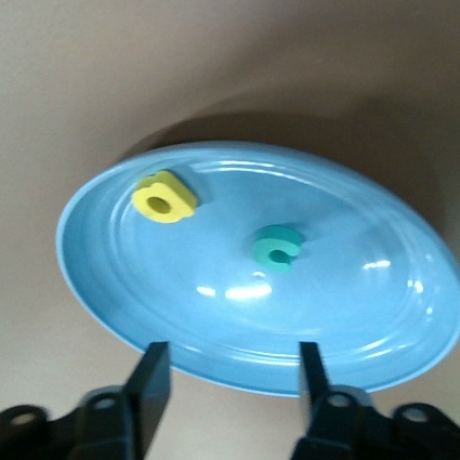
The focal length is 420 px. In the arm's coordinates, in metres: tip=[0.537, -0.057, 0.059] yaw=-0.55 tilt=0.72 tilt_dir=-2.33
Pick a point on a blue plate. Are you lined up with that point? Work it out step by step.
Blue plate: pixel (386, 319)
Spot straight below the gripper: (258, 253)
Error right in the picture: about 0.069 m
Error up in the picture: about -0.044 m
Picture right, in the arm's axes = (cos(yaw), sin(yaw)) = (cos(-0.55), sin(-0.55)) = (0.853, -0.523)
Picture up, in the arm's axes = (-sin(yaw), cos(yaw)) = (0.523, 0.853)
Move = error right * picture right + error up * picture up = 0.069 * (0.853, -0.523) + (-0.044) * (0.523, 0.853) = (0.036, -0.074) m
Goal = tip + move = (0.537, -0.057) + (0.036, -0.074) = (0.573, -0.131) m
Length of the move = sqrt(0.036^2 + (-0.074)^2) = 0.082 m
Lined up (within 0.02 m)? 0.082 >= 0.02, so no
